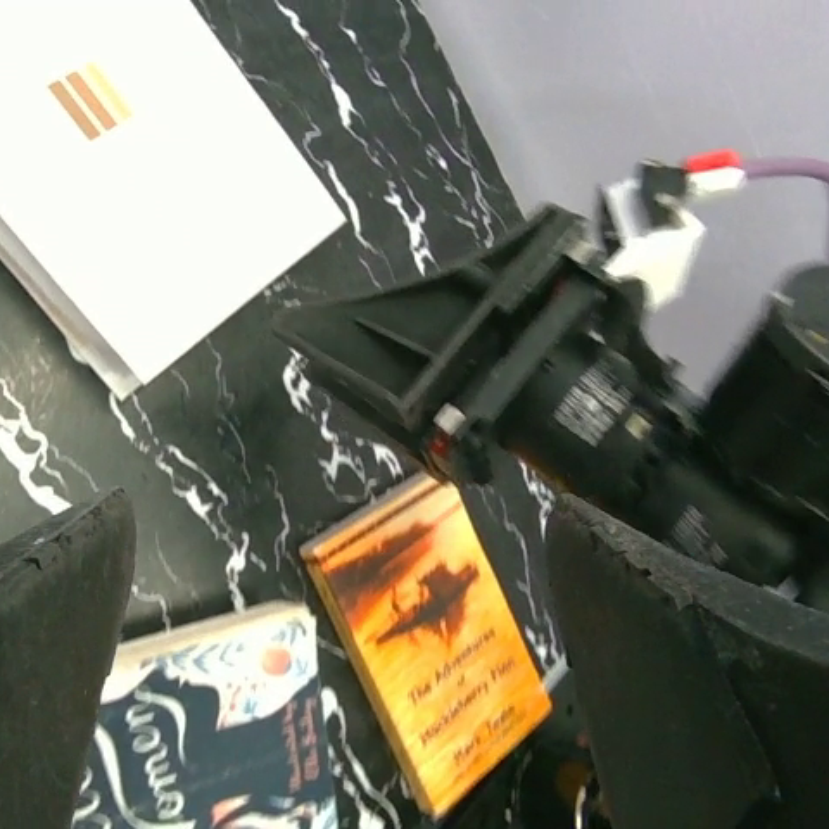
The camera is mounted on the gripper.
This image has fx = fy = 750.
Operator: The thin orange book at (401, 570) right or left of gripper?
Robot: Right.
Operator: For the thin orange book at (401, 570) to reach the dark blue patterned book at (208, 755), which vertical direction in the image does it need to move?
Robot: Down.
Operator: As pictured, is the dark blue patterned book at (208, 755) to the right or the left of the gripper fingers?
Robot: Left.
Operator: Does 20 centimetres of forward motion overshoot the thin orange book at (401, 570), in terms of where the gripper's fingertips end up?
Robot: Yes.
